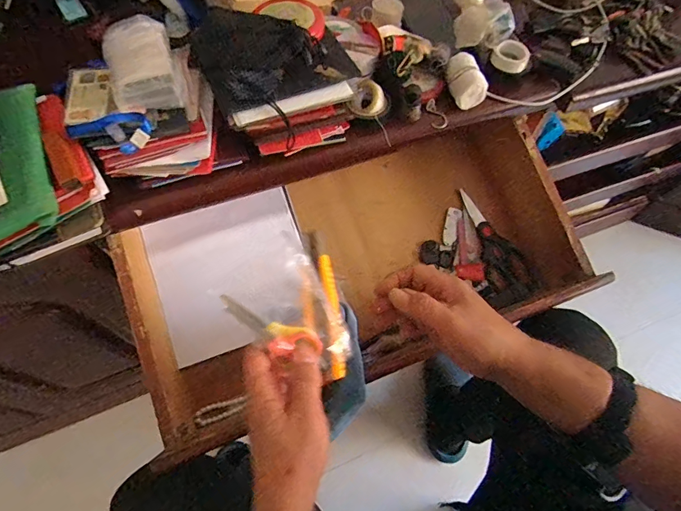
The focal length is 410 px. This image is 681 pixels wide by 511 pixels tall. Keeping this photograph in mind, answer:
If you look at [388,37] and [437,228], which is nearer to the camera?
[388,37]

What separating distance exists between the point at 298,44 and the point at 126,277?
334 mm

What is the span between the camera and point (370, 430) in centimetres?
97.5

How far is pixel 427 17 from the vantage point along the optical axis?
2.522ft

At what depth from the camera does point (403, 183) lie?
2.308 ft

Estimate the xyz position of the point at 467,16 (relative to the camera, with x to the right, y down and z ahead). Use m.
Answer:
(0.163, -0.305, 0.525)

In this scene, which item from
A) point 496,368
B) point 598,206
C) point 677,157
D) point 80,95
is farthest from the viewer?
point 598,206

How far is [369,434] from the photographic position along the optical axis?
38.31 inches

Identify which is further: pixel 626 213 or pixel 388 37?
pixel 626 213

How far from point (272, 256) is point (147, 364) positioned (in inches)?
9.08

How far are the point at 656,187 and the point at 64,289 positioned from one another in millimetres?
1325

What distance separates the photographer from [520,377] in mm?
374

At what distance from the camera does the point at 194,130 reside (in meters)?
0.451

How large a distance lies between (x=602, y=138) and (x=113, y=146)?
0.836m

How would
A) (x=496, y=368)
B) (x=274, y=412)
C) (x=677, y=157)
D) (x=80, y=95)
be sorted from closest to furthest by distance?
(x=274, y=412) < (x=496, y=368) < (x=80, y=95) < (x=677, y=157)

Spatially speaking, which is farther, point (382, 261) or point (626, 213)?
point (626, 213)

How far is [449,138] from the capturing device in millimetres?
707

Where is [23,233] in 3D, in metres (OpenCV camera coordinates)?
(-0.281, -0.020, 0.380)

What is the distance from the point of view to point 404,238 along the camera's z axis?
2.182ft

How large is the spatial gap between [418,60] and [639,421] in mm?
447

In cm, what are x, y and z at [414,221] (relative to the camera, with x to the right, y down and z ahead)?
(12.2, -5.6, 67.7)

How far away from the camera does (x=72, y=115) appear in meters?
0.428

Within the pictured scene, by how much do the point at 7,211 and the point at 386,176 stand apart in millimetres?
498
